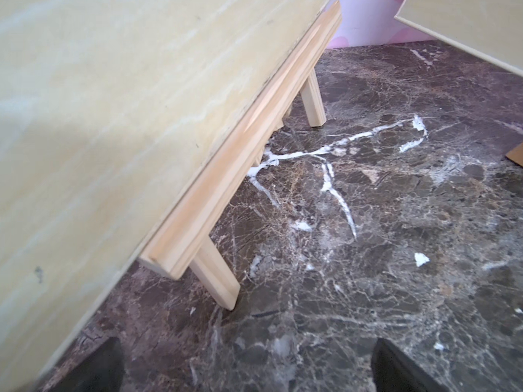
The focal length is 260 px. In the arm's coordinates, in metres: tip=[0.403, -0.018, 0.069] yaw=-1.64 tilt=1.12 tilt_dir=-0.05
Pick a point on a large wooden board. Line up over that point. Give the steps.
Large wooden board: at (70, 91)
Going straight down, the gripper lands at: (250, 372)
Offset right in the picture ≈ -0.045 m
Offset up in the picture ≈ 0.049 m
Picture right, in the arm's axes = (cos(yaw), sin(yaw)) = (cos(-1.64), sin(-1.64)) = (-0.069, -0.998)
Picture up, in the arm's axes = (-sin(yaw), cos(yaw)) = (0.998, -0.069)
Move = offset right × picture right + offset up × picture up = -0.045 × (-0.069, -0.998) + 0.049 × (0.998, -0.069) = (0.052, 0.042) m
Goal = tip + move = (0.403, -0.018) + (0.052, 0.042) = (0.455, 0.024) m
Distance to move = √(0.052² + 0.042²) = 0.067 m
Already lined up (within 0.02 m)? 0.067 ≥ 0.02, so no
